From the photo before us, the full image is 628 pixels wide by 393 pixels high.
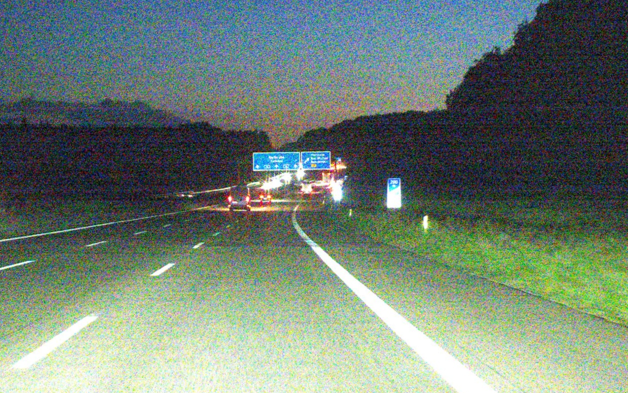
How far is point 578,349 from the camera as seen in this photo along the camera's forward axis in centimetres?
1708

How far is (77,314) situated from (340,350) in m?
5.89

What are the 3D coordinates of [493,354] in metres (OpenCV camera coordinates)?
(1.88, 1.64, 16.42)

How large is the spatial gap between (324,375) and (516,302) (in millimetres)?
11161

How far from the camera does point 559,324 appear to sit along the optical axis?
20.5m

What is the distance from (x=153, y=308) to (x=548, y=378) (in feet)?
31.6

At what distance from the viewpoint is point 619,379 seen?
46.4 feet

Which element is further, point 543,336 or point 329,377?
point 543,336

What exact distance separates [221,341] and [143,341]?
0.88 metres

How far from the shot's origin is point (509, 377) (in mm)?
14066

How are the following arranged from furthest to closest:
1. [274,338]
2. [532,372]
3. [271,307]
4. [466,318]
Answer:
1. [271,307]
2. [466,318]
3. [274,338]
4. [532,372]

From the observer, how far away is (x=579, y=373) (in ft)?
47.5

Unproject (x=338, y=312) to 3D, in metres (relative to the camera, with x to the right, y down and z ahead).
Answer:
(0.35, 1.65, 22.26)

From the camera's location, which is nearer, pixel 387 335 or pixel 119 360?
pixel 119 360

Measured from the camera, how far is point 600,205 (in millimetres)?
45917

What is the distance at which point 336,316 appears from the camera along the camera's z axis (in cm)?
2169

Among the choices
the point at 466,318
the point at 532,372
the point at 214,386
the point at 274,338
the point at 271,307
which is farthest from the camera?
the point at 271,307

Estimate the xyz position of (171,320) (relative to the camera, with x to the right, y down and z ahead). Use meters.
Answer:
(-1.88, 1.62, 20.46)

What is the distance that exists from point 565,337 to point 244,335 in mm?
3849

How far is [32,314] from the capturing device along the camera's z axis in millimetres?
21012

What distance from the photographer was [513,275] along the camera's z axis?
32.6 meters

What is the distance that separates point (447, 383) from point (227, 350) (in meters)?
3.39
